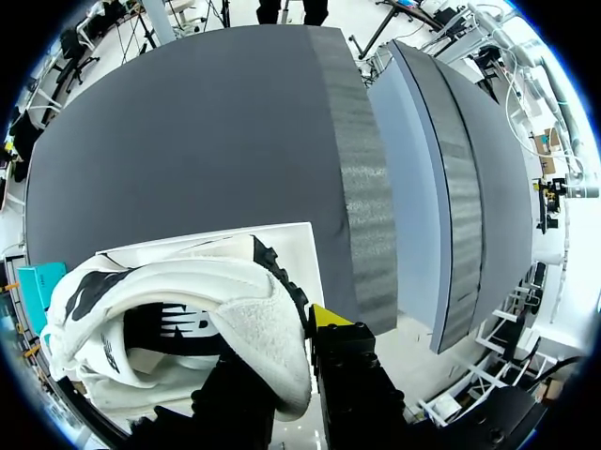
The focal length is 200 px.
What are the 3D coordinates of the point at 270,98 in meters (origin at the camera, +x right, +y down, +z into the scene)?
(-0.065, -0.305, 0.385)

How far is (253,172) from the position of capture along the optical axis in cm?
38.3

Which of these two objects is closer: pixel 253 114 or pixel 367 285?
pixel 253 114

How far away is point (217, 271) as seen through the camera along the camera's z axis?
0.087m

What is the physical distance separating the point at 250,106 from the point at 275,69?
141 mm

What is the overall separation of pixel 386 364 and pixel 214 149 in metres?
2.000

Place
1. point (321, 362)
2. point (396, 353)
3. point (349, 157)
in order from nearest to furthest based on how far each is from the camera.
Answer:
point (321, 362)
point (349, 157)
point (396, 353)

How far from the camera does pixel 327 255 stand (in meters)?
0.410

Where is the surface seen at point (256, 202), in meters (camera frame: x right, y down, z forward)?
(-0.083, -0.054, 0.385)

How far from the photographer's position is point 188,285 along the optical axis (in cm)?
7.6

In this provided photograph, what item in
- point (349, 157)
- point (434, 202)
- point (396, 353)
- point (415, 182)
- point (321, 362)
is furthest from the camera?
point (396, 353)

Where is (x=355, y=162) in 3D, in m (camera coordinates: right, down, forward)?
(0.128, -0.152, 0.418)

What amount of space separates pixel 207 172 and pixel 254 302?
367mm

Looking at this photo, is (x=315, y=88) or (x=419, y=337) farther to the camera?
(x=419, y=337)

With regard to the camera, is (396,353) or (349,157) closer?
(349,157)

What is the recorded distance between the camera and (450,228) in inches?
19.49

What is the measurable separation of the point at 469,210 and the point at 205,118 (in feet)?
2.753

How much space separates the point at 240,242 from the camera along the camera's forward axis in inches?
5.00

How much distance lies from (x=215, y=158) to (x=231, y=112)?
0.385ft

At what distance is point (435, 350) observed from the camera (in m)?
0.528

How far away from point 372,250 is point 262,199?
0.874 feet

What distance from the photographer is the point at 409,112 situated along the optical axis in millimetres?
558

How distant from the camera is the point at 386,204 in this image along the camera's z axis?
0.432 metres
